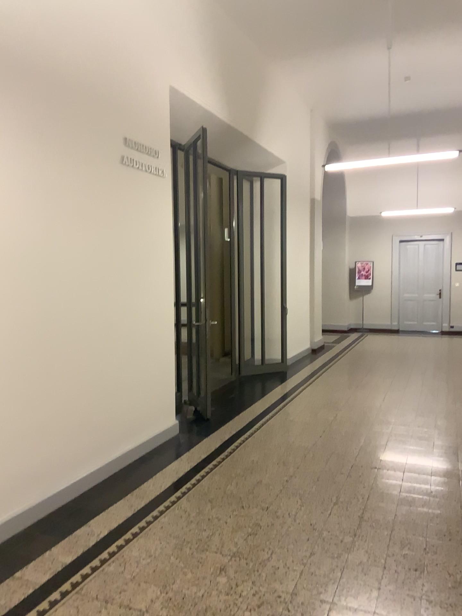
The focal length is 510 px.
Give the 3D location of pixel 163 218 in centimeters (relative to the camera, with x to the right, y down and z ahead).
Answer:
(-62, -77, 481)

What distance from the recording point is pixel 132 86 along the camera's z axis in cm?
435

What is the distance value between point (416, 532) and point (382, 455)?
4.21 feet

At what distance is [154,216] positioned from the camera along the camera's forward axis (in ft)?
15.3

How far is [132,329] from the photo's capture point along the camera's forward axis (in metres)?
4.40

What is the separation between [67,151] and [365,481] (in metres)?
3.26

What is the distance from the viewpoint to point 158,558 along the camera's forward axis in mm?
2873

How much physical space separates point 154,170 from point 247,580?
3401 mm

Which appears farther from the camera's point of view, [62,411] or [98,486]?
[98,486]

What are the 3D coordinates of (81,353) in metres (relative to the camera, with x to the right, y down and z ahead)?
(-1.09, 0.39, 3.78)

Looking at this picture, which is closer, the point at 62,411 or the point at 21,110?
the point at 21,110

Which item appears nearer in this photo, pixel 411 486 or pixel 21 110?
pixel 21 110

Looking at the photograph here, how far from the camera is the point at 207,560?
2.85 meters

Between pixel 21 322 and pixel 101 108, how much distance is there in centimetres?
180

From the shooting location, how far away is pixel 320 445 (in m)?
4.66

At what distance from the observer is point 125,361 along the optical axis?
431 cm

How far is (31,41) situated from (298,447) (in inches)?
148

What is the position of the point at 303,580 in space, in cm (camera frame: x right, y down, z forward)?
(38, 145, 267)

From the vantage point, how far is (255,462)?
14.1 feet

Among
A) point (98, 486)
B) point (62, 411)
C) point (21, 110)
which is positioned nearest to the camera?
point (21, 110)

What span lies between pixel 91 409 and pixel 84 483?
55cm

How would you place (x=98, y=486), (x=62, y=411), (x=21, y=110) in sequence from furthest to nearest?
(x=98, y=486), (x=62, y=411), (x=21, y=110)

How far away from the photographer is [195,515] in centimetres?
339
